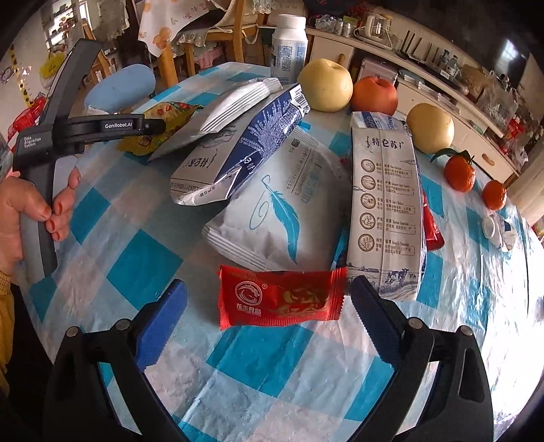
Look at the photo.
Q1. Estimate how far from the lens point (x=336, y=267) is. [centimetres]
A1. The depth is 13.5 centimetres.

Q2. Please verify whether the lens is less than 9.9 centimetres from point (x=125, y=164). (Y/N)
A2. N

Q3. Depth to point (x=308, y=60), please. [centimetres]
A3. Approximately 102.1 centimetres.

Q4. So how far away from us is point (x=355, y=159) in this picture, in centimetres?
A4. About 13.7 centimetres from the camera.

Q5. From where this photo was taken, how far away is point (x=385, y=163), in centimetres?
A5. That's 13.3 centimetres.

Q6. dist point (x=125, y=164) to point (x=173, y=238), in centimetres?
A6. About 13.1 centimetres apart.

